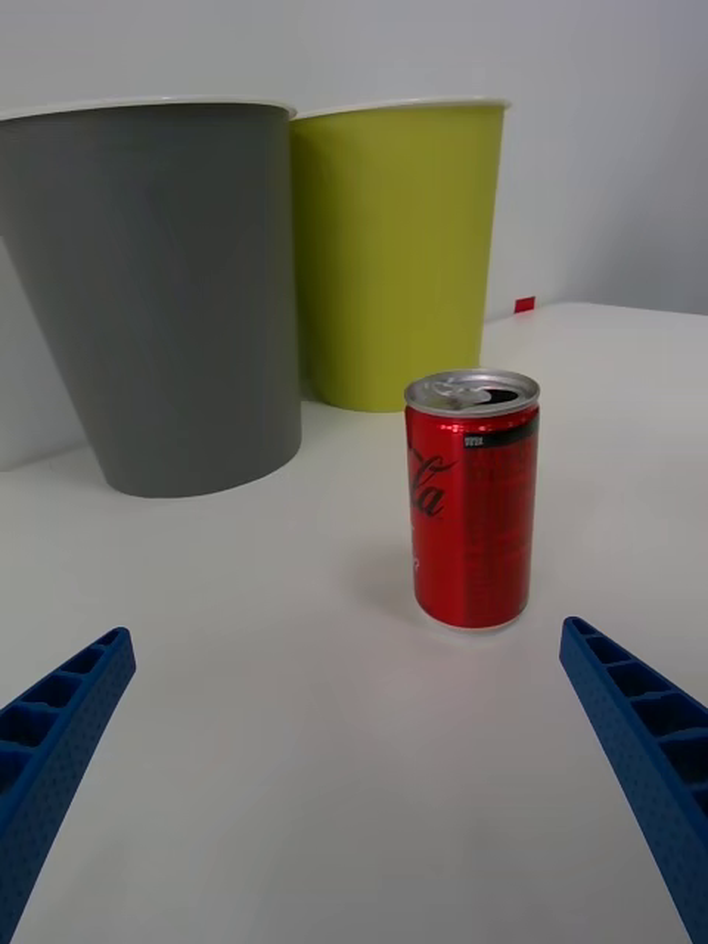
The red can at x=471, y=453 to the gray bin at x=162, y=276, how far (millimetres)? 216 millimetres
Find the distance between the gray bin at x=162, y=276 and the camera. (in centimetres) 32.6 centimetres
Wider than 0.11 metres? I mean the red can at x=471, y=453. Nope
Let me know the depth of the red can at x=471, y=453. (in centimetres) 21.1 centimetres
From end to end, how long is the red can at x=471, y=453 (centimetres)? 11.0 centimetres
